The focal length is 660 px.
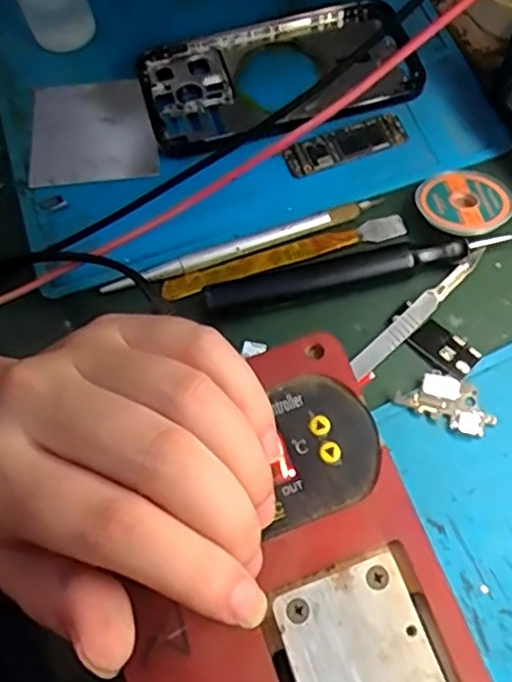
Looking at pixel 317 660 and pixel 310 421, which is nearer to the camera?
pixel 317 660

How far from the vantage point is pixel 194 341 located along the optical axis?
0.203m

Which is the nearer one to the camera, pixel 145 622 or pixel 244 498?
pixel 244 498

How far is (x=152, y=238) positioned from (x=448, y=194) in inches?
5.70

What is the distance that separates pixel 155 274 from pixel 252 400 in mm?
130

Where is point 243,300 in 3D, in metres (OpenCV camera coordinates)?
(-0.005, -0.018, 0.296)

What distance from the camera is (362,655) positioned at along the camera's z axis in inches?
7.68

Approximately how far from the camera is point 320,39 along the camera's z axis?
36.4 cm

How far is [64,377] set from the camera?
7.54 inches

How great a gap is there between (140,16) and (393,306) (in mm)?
208

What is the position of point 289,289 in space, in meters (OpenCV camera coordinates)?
(0.015, -0.023, 0.296)

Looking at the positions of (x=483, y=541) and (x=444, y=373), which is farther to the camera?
(x=444, y=373)

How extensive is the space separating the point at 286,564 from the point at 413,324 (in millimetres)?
132

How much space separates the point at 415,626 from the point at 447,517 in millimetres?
74

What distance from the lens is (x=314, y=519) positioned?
0.214 m

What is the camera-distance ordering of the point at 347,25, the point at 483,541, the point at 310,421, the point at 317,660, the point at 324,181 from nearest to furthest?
the point at 317,660, the point at 310,421, the point at 483,541, the point at 324,181, the point at 347,25

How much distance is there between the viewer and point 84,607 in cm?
16.7

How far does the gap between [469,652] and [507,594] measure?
2.27 inches

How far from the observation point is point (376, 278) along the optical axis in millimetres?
301

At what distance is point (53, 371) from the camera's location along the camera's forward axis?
7.62 inches

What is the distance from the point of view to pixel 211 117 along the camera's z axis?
0.343 meters

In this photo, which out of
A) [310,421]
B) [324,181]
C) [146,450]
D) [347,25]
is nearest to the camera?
[146,450]

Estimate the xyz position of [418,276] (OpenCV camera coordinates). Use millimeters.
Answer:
(75, -30, 301)
